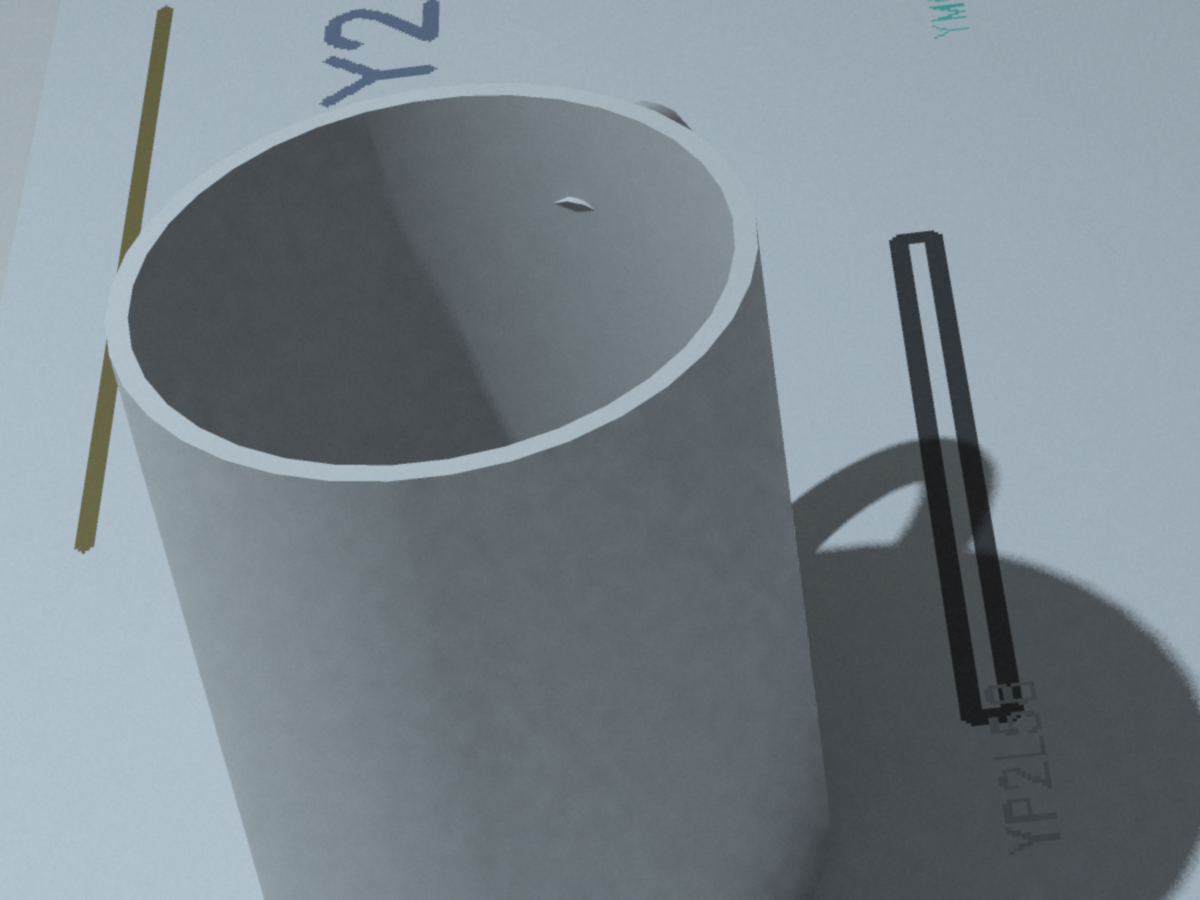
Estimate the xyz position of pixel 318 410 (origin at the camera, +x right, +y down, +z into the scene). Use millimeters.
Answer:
(-42, -6, 492)

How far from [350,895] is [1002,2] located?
282mm

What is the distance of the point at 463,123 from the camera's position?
471 mm

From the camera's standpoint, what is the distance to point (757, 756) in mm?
459

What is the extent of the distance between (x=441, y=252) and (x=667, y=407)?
82 millimetres

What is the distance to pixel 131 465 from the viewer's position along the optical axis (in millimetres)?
590

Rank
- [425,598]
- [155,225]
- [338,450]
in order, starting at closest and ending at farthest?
[425,598] < [155,225] < [338,450]

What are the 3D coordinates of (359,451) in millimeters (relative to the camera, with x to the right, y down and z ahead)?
(-36, 0, 501)

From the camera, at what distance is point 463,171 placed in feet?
1.56

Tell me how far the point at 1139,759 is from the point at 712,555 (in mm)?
102

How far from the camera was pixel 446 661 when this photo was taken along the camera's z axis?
0.42m

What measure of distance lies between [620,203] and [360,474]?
82 mm

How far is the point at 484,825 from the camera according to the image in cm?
44.2

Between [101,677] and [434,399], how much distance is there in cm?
8.6

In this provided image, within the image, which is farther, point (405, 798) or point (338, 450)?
point (338, 450)

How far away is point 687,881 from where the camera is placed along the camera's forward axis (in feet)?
1.51

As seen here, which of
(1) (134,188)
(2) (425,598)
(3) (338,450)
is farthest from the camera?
(1) (134,188)

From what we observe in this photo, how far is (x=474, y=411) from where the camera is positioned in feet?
1.65

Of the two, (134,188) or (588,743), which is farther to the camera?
(134,188)

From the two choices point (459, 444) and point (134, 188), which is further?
point (134, 188)

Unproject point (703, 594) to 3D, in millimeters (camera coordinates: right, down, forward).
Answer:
(13, 19, 434)

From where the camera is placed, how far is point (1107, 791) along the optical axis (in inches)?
19.62

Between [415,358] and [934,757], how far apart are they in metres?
0.10
